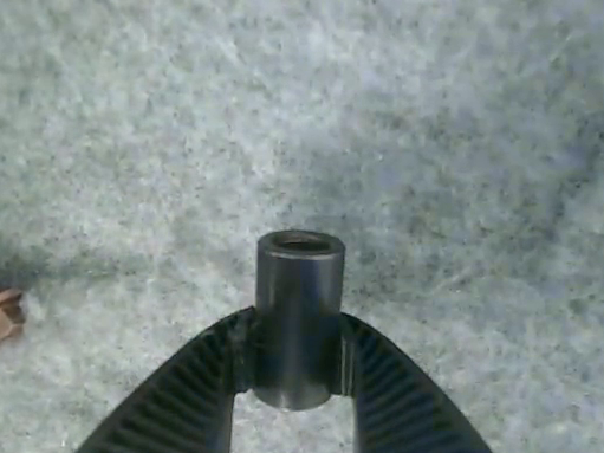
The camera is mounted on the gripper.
Give me the depth of the surface at (200, 271). I need it in cm.
The depth is 14.3 cm.
What depth does the camera see the surface at (188, 225) at, in cm?
Approximately 14.1 cm.
Camera-to-surface at (129, 154) range, in cm?
Somewhere near 13.8 cm.
